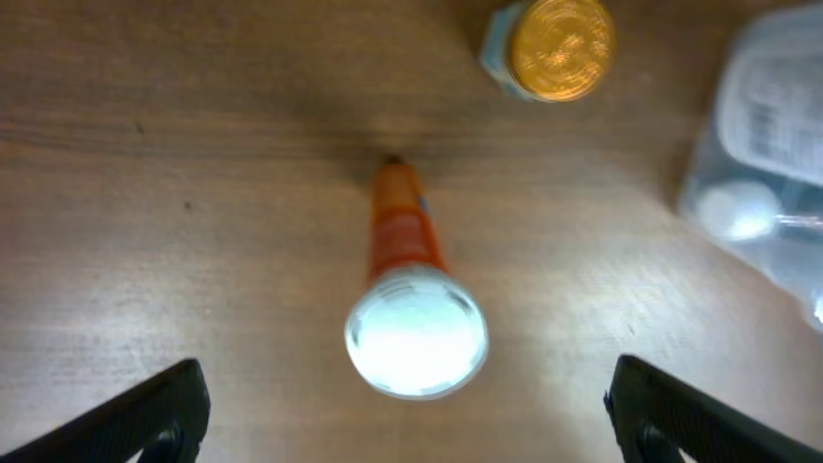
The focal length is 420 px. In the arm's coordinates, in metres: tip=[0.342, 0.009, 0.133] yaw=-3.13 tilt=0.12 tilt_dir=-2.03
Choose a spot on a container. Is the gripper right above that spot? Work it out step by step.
Container: at (416, 323)
Where the gripper would land: (407, 365)
Error right in the picture: about 0.002 m
Error up in the picture: about 0.011 m
Picture right, in the arm's axes = (cos(yaw), sin(yaw)) = (cos(-3.13), sin(-3.13)) = (-1.000, -0.012)
Picture up, in the arm's axes = (-sin(yaw), cos(yaw)) = (0.012, -1.000)
Move = error right * picture right + error up * picture up = 0.002 * (-1.000, -0.012) + 0.011 * (0.012, -1.000) = (-0.002, -0.011) m
Target = tip + move = (0.342, 0.009) + (-0.002, -0.011) = (0.340, -0.002) m
Length of the move = sqrt((-0.002)^2 + (-0.011)^2) = 0.011 m
Lined up (within 0.02 m)? 0.011 < 0.02, so yes
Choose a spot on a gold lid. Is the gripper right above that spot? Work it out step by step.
Gold lid: at (561, 45)
Where the gripper would land: (407, 365)
Error right in the picture: about 0.063 m
Error up in the picture: about 0.077 m
Picture right, in the arm's axes = (cos(yaw), sin(yaw)) = (cos(-3.13), sin(-3.13)) = (-1.000, -0.012)
Picture up, in the arm's axes = (-sin(yaw), cos(yaw)) = (0.012, -1.000)
Move = error right * picture right + error up * picture up = 0.063 * (-1.000, -0.012) + 0.077 * (0.012, -1.000) = (-0.062, -0.078) m
Target = tip + move = (0.342, 0.009) + (-0.062, -0.078) = (0.280, -0.069) m
Length of the move = sqrt((-0.062)^2 + (-0.078)^2) = 0.100 m
Lined up (within 0.02 m)? 0.100 >= 0.02, so no
